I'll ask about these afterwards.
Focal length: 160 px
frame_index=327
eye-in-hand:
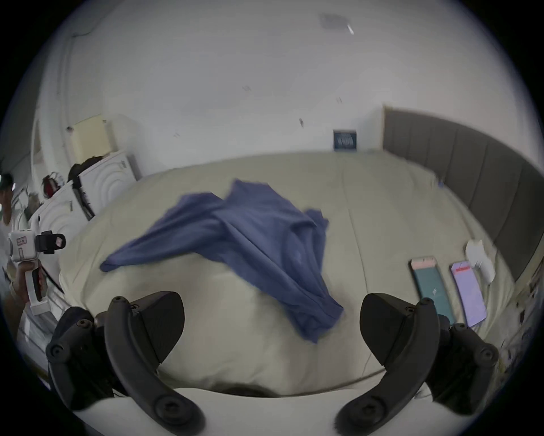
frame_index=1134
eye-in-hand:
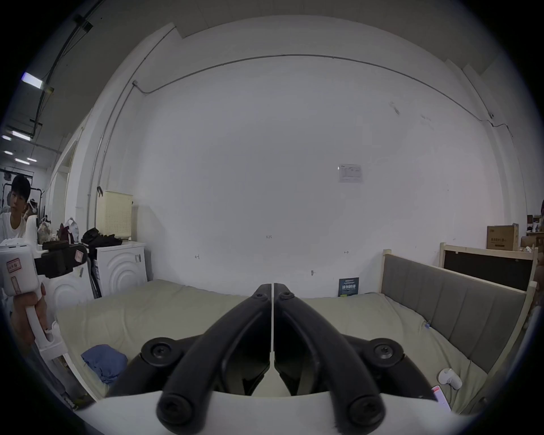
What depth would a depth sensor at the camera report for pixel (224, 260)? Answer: Its depth is about 126.7 cm.
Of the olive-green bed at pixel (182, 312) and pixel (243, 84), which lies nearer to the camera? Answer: The olive-green bed at pixel (182, 312), it seems.
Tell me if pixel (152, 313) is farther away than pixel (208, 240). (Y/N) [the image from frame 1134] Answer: N
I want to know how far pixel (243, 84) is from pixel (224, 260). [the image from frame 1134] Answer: That's roughly 186.5 cm.
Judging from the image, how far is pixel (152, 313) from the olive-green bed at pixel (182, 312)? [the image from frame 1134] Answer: I'd say 19.1 cm.
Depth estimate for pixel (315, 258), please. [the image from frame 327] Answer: Depth: 29.4 cm.
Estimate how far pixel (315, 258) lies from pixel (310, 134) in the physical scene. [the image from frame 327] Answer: It comes to 98.2 cm.
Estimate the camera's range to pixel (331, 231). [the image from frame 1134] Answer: It's roughly 118.2 cm from the lens.
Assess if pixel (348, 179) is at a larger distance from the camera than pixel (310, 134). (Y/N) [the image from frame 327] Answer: N
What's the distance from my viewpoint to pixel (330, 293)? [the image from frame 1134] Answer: 114.5 cm or so.
